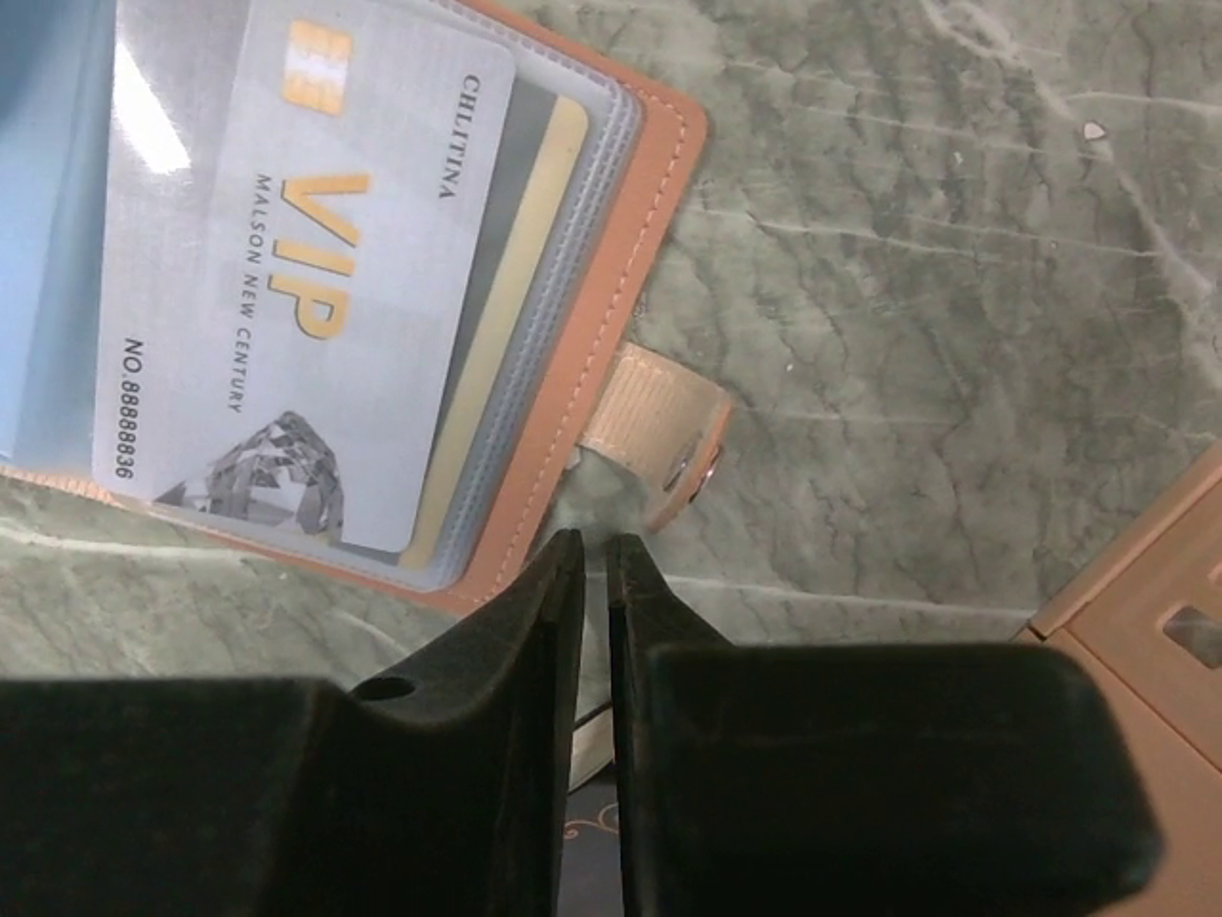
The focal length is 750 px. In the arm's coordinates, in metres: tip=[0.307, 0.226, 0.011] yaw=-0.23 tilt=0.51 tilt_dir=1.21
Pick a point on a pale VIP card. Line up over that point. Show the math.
Pale VIP card: at (270, 390)
Where the gripper would land: (609, 531)
Gap right in the picture: about -0.057 m
Gap up in the picture: about 0.035 m
Picture right, in the arm's axes = (cos(yaw), sin(yaw)) = (cos(-0.23), sin(-0.23)) = (0.974, -0.228)
Picture up, in the arm's axes = (-sin(yaw), cos(yaw)) = (0.228, 0.974)
Move = gap right * picture right + gap up * picture up = -0.057 * (0.974, -0.228) + 0.035 * (0.228, 0.974) = (-0.048, 0.047) m
Target = tip + move = (0.307, 0.226) + (-0.048, 0.047) = (0.259, 0.273) m
Distance to move = sqrt((-0.048)^2 + 0.047^2) = 0.067 m
Lined up before the move (within 0.02 m)? 0.067 >= 0.02, so no
